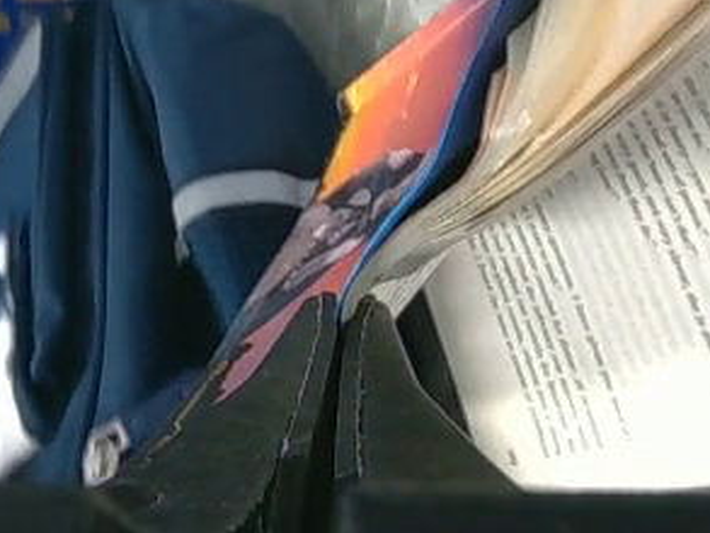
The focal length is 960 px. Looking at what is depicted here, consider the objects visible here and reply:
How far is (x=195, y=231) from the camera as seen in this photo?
0.296 metres

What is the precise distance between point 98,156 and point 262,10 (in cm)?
8.1

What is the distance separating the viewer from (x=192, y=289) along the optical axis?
304mm

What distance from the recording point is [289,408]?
9.9 centimetres

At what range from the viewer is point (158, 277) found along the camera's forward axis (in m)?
0.302

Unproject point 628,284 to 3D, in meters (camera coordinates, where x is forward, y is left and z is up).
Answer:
(0.263, -0.076, -0.005)

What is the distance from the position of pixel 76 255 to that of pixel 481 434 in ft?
0.496

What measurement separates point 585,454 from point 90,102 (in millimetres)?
210

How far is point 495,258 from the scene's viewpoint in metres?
0.292

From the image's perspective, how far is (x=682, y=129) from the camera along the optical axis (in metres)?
0.243

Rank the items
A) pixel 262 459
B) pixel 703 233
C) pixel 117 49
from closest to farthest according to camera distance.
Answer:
pixel 262 459 < pixel 703 233 < pixel 117 49

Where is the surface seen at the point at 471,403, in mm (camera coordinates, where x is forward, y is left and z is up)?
(307, -37, -43)

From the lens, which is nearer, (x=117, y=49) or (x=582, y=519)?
(x=582, y=519)

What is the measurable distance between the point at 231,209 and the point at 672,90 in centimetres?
13.6

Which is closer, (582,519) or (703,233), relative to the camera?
(582,519)

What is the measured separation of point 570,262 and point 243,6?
0.156 metres

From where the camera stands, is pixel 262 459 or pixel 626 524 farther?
pixel 262 459

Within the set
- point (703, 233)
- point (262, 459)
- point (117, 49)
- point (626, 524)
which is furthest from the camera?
point (117, 49)

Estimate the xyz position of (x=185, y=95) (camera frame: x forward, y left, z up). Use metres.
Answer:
(0.316, 0.056, 0.057)

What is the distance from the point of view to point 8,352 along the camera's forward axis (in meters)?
0.379

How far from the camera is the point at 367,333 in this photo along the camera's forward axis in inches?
4.97

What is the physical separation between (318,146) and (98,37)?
100 millimetres

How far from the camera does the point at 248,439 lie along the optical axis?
0.091 meters
